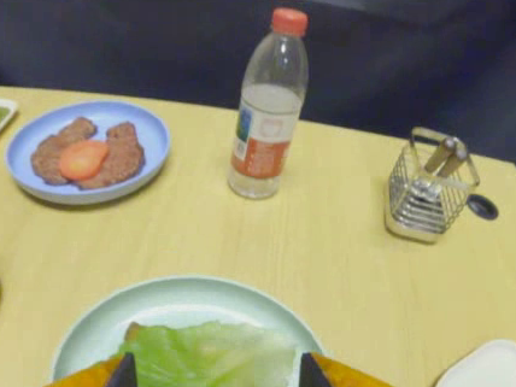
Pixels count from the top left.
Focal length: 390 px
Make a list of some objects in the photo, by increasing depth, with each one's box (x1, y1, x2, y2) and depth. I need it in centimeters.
clear plastic bottle: [228, 8, 309, 199]; 34.4 cm
metal wire basket: [385, 127, 479, 242]; 35.6 cm
tomato slice: [58, 140, 109, 181]; 42.2 cm
brown meat patty: [31, 117, 96, 186]; 43.3 cm
brown meat patty: [77, 122, 145, 190]; 45.4 cm
blue plate: [6, 100, 170, 205]; 49.7 cm

